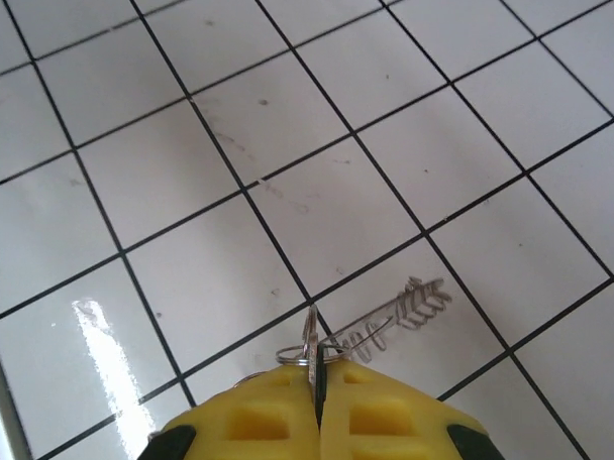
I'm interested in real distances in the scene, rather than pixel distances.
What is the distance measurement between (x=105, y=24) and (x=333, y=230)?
0.921 ft

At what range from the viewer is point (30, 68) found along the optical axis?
1.124 feet

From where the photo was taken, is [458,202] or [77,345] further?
[458,202]

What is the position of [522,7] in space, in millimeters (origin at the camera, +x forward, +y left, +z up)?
(373, -203, 209)

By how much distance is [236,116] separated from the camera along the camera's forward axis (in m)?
0.329

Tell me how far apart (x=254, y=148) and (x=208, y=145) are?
3.7 cm

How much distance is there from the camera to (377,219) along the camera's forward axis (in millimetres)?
301

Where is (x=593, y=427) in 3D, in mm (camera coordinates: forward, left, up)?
(255, -187, -129)

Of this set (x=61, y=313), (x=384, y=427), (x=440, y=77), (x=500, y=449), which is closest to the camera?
(x=384, y=427)

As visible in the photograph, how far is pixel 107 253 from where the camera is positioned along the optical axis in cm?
28.9

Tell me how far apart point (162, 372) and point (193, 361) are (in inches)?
0.85

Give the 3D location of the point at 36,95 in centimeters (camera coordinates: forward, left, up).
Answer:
(33.4, 22.6, 11.3)

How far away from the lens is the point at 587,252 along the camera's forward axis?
0.965 ft

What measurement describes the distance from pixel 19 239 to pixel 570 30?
1.632ft

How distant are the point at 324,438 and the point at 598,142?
0.371m

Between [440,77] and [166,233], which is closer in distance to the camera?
[166,233]

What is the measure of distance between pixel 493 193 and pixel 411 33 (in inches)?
6.53

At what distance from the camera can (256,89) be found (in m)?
0.338

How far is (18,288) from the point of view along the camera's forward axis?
0.280 metres

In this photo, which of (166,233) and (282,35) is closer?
(166,233)

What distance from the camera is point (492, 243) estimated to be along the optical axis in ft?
0.970

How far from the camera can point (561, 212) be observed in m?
0.305

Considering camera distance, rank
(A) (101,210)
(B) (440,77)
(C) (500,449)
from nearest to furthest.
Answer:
(C) (500,449)
(A) (101,210)
(B) (440,77)
